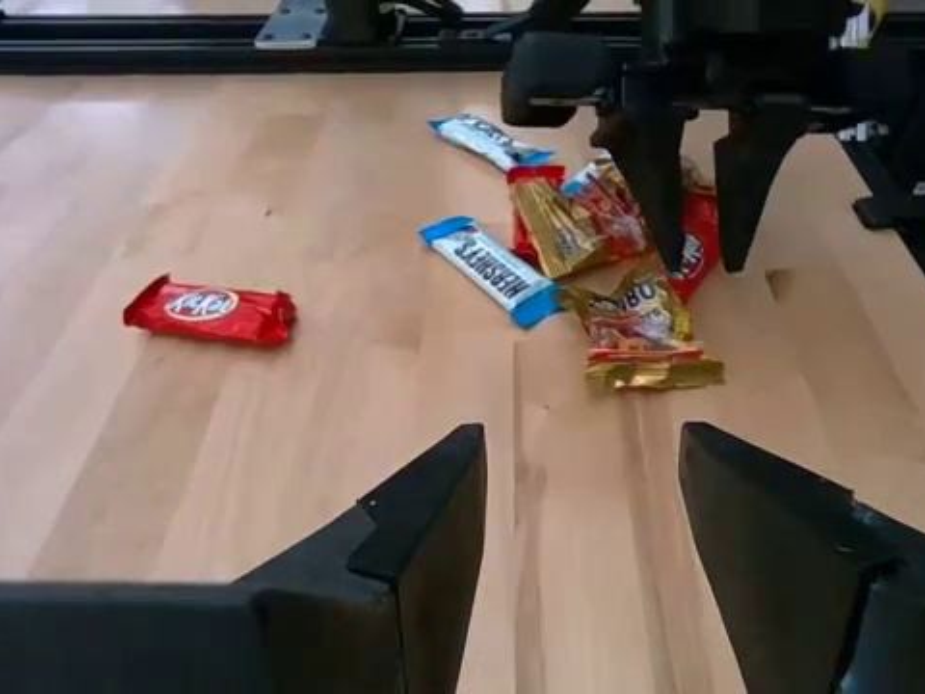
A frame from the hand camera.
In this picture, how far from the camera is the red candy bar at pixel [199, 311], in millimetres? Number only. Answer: 313
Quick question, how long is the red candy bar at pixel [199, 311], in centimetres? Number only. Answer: 8
